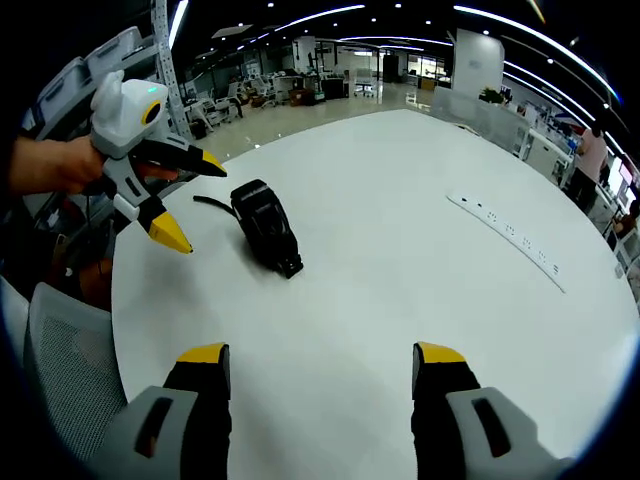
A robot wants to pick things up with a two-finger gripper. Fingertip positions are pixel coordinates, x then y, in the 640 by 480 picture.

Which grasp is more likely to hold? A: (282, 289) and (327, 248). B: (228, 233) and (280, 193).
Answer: B

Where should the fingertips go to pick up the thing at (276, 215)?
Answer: [[240, 235], [288, 207]]

